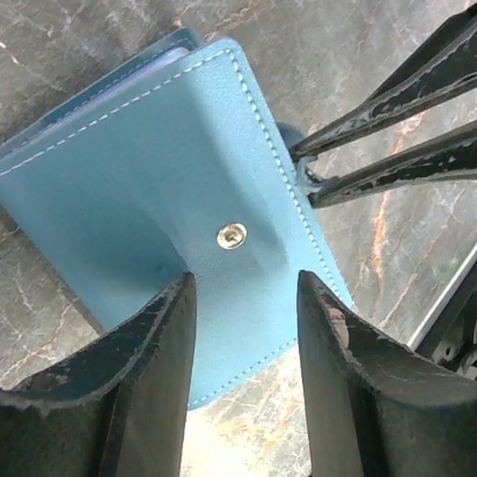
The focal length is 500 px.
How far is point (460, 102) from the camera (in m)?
0.30
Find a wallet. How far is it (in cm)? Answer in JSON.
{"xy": [146, 184], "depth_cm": 13.4}
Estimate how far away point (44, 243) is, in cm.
13.3
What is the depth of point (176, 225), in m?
0.14
